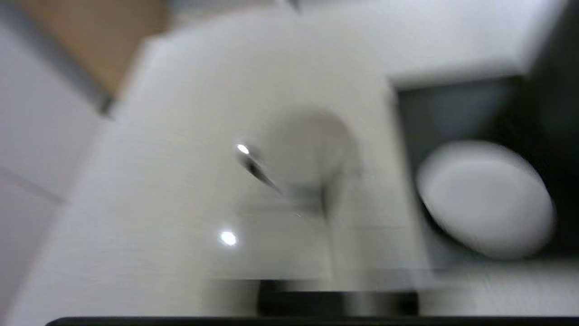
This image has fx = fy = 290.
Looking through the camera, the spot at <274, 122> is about 18 in away.
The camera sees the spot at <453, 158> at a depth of 13 in.
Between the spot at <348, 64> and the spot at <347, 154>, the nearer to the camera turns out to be the spot at <347, 154>.
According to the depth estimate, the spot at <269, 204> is 15 in from the camera.
